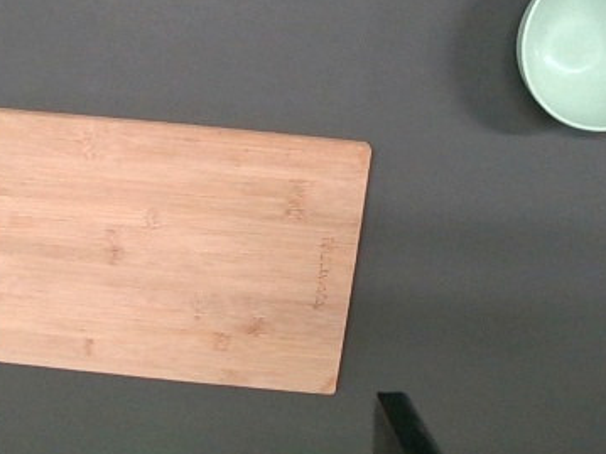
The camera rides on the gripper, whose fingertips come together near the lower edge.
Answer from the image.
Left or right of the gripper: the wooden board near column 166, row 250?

left

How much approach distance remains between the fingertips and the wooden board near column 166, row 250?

16.3 in

